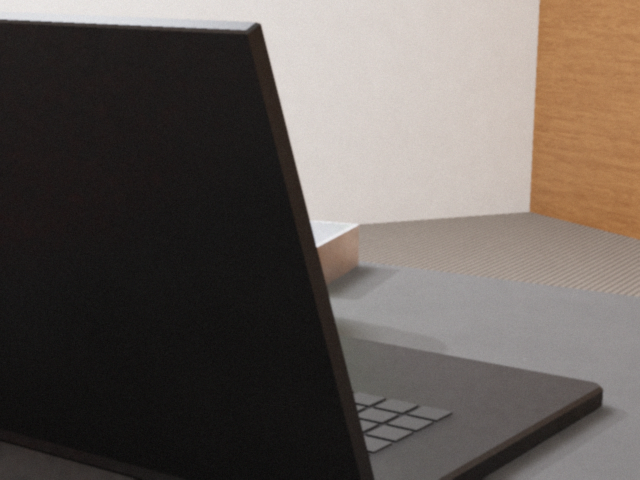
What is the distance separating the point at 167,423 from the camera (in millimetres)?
581

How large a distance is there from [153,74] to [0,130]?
3.59 inches

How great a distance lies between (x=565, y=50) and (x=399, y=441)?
15.084 ft

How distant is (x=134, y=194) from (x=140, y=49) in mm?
64

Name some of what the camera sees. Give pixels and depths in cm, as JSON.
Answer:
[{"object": "laptop", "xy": [204, 280], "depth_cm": 51.7}]

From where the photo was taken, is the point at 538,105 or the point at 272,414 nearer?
the point at 272,414

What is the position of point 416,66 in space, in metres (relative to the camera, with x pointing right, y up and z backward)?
(0.345, 0.621, -4.997)

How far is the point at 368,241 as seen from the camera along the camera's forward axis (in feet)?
15.318

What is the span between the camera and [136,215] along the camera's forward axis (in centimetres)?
51.8

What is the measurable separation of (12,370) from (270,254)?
7.38 inches

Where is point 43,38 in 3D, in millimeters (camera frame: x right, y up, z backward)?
(-97, 71, -492)

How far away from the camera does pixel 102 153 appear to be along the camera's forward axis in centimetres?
50.9

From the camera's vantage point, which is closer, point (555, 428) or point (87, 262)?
point (87, 262)

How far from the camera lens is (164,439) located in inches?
23.18

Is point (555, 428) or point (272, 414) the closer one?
point (272, 414)

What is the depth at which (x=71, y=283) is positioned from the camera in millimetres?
563

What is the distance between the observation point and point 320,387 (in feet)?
1.689

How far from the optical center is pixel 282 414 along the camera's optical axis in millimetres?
536
